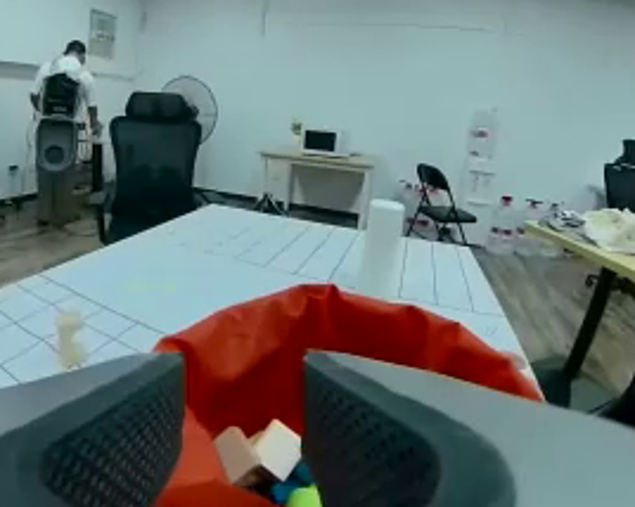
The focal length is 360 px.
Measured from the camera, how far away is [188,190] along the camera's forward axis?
191.8cm

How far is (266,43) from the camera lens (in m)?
3.607

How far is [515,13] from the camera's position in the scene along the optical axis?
300.5cm

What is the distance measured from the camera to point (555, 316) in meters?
2.416

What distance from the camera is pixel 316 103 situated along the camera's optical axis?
3702mm

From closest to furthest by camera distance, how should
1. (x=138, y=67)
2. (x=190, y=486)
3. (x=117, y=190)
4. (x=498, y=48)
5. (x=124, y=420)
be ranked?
1. (x=124, y=420)
2. (x=190, y=486)
3. (x=117, y=190)
4. (x=498, y=48)
5. (x=138, y=67)

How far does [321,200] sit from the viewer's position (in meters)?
4.053

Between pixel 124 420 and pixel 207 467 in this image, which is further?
pixel 207 467

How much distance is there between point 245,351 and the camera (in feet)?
0.667

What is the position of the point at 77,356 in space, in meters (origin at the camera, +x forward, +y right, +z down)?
(0.372, -0.278, 0.136)

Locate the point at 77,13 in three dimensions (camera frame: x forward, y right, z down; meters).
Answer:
(2.775, -2.593, -2.590)

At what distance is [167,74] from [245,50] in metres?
1.147

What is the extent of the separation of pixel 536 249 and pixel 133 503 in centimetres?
410.5

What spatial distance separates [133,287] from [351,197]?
139.22 inches

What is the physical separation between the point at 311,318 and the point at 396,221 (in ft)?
1.408

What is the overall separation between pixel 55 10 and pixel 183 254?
385.2 cm

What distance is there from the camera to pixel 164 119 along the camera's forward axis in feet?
5.867

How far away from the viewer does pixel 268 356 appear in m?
0.215

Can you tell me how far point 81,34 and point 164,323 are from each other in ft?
13.872

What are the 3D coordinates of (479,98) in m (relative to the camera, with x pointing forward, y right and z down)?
(3.338, 1.690, -1.481)

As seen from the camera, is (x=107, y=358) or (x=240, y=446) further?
(x=107, y=358)

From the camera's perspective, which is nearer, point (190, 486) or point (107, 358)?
point (190, 486)

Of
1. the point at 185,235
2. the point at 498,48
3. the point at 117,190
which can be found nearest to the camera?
the point at 185,235
